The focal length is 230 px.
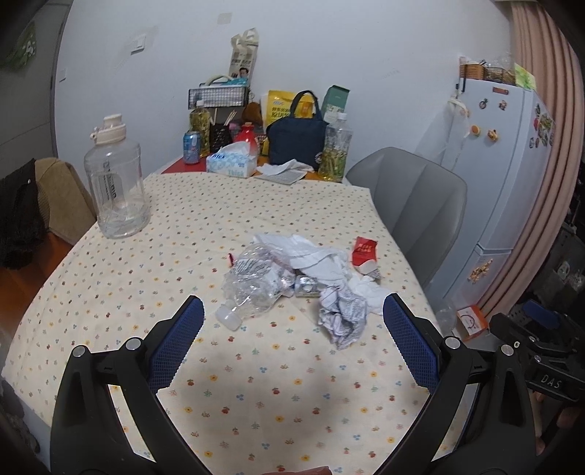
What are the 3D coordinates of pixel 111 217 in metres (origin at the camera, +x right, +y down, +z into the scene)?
(-0.338, -0.030, 0.319)

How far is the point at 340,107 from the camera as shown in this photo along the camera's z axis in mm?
902

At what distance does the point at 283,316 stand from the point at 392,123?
3.785 ft

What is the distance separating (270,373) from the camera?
20.6cm

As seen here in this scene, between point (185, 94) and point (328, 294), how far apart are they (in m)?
1.127

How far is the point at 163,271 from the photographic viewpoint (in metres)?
0.301

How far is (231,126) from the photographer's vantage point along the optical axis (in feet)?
2.859

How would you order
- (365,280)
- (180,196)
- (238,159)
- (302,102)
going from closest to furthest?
(365,280)
(180,196)
(238,159)
(302,102)

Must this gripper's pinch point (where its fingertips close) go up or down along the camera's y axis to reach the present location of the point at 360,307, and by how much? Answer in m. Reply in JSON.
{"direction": "down", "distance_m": 0.050}

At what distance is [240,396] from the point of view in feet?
0.581

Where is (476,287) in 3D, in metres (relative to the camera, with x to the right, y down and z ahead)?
(1.123, 0.327, 0.995)

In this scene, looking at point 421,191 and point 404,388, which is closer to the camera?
point 404,388

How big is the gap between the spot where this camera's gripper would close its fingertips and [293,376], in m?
0.140

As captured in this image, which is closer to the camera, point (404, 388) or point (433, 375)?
point (433, 375)

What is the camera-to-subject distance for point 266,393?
18.5 cm

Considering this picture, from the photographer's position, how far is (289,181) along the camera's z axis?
66.7 cm

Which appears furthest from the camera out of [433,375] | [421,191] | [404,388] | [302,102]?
[302,102]

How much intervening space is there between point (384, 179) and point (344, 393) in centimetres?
74.7

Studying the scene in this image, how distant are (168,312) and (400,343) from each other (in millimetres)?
268

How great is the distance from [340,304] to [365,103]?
1072mm

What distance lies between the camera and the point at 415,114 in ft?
3.201

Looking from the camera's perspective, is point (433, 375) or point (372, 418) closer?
point (433, 375)

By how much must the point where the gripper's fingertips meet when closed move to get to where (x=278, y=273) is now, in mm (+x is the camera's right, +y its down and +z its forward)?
(-16, 13, 138)

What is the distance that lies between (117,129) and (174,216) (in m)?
0.222

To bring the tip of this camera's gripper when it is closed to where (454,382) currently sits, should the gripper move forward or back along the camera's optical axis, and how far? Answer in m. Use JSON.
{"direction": "back", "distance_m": 0.087}

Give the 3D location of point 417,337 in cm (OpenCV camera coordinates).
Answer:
(5.0, 4.1, 7.2)

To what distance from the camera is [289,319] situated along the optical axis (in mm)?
271
